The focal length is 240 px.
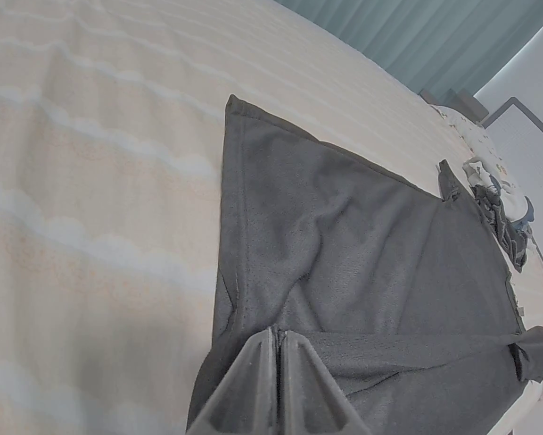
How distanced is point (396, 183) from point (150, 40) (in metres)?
0.359

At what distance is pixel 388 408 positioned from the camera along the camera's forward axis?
0.123 m

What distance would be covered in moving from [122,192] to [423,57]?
1.943 m

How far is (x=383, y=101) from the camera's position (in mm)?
591

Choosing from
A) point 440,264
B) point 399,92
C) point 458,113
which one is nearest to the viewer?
point 440,264

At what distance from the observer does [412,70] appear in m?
1.390

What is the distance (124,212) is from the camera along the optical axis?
12.8cm

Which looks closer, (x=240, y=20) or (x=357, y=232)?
(x=357, y=232)

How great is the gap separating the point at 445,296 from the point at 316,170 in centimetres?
19.3

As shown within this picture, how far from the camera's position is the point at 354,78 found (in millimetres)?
576

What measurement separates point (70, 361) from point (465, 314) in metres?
0.341

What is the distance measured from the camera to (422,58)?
1305mm

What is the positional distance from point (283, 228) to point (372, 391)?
12.2 centimetres

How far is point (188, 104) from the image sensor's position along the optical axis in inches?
7.99

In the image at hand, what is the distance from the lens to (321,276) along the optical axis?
16.1 cm

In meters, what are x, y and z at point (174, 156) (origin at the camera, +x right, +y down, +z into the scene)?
(-0.069, -0.043, 0.166)

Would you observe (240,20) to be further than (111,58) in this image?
Yes

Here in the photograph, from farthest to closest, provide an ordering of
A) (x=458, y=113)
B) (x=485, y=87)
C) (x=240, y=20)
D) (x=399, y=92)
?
(x=485, y=87) > (x=458, y=113) > (x=399, y=92) > (x=240, y=20)

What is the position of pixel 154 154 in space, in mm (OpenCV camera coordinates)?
(-82, -44, 158)

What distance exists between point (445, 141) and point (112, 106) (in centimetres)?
102.5

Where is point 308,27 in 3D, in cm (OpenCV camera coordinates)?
(14.1, -73.9, 79.4)

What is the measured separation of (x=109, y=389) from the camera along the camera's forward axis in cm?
8.1

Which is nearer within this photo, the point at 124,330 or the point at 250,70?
the point at 124,330
